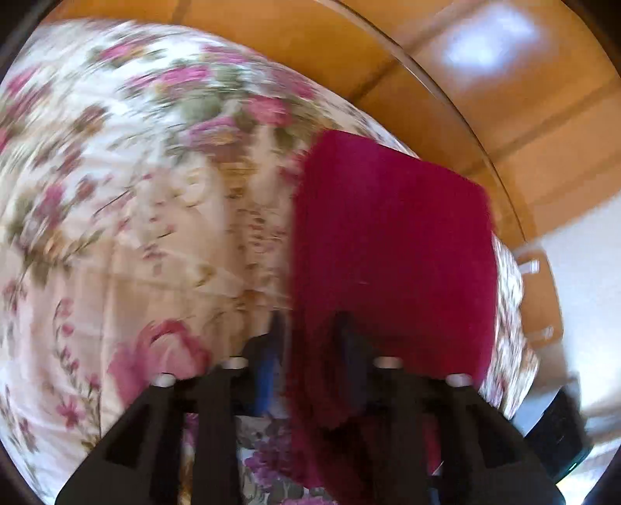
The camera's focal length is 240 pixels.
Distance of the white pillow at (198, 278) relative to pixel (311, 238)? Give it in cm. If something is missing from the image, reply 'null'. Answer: null
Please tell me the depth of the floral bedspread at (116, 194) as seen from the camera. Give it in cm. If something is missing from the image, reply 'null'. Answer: 10.5
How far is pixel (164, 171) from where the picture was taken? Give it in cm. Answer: 13.0
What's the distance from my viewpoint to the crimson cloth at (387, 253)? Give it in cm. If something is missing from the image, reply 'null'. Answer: 16.0
